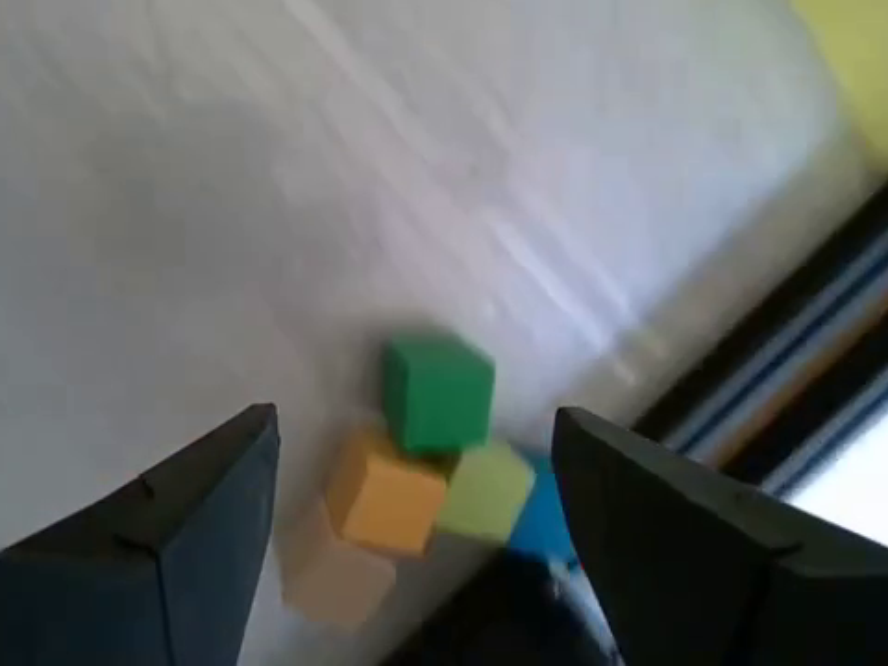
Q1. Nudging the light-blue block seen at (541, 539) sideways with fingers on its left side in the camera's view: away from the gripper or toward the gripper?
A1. away from the gripper

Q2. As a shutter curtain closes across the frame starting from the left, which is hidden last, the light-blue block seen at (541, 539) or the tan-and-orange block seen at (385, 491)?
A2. the light-blue block

